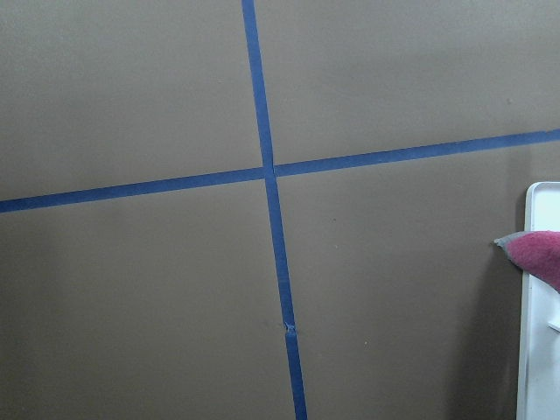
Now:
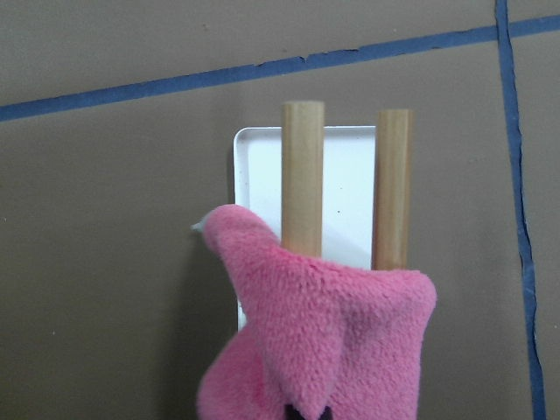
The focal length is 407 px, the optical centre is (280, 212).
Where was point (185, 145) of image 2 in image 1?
[486, 192]
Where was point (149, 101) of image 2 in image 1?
[460, 157]
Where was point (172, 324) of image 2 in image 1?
[463, 338]
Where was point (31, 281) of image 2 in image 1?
[352, 298]
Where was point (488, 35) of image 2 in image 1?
out of view
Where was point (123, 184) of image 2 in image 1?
[434, 221]
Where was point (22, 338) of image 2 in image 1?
[338, 345]
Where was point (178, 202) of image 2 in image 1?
[476, 237]
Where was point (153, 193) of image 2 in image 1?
[457, 230]
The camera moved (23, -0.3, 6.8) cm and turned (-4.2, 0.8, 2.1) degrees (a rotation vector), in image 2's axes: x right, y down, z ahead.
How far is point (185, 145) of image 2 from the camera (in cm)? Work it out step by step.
In image 1: (486, 192)
Lens distortion: small
With the camera's turn undone = (486, 192) rotated by (4.2, -0.8, -2.1) degrees = (479, 155)
Disparity in x = 479 - 185 = 294 px
Pixels from centre = 479 - 280 = 199 px
Depth = (focal length * move right - pixels from centre * move ahead) / disparity = (407 * 23 - 199 * 6.8) / 294 = (9361 - 1353.2) / 294 = 8007.8 / 294 = 27.2 cm
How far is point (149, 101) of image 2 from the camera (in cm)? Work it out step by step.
In image 1: (460, 157)
Lens distortion: small
With the camera's turn undone = (460, 157) rotated by (4.2, -0.8, -2.1) degrees = (453, 120)
Disparity in x = 453 - 149 = 304 px
Pixels from centre = 453 - 280 = 173 px
Depth = (focal length * move right - pixels from centre * move ahead) / disparity = (407 * 23 - 173 * 6.8) / 304 = (9361 - 1176.4) / 304 = 8184.6 / 304 = 26.9 cm
